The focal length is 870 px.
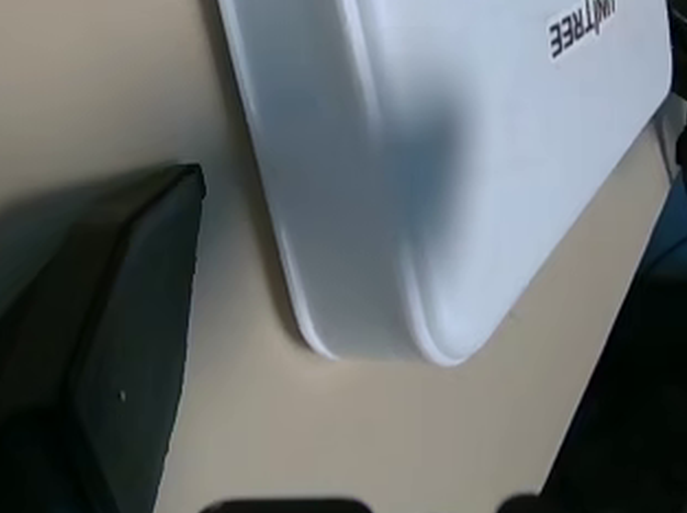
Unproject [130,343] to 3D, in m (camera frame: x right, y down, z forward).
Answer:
(-0.023, 0.009, 0.095)

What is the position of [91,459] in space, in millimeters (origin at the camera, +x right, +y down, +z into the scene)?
(-23, 18, 83)

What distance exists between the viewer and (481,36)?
0.15 meters

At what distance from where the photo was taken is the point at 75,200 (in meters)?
0.12

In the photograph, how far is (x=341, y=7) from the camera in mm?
122

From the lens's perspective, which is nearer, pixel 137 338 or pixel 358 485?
pixel 137 338

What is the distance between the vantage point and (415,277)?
0.14 metres

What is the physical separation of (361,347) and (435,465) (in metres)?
0.07

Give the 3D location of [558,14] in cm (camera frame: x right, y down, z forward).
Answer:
(4.7, -5.2, 18.1)

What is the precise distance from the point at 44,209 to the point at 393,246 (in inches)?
2.02

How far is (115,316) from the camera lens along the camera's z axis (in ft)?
0.30

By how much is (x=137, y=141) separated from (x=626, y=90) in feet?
0.50

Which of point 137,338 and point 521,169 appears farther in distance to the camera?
point 521,169

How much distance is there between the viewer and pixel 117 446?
0.09m

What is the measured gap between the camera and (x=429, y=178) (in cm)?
13.7

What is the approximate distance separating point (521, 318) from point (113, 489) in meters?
0.19

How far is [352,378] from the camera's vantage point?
180 millimetres

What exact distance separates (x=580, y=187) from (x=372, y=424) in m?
0.07

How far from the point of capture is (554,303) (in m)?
0.29

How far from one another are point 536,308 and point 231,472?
15.2cm
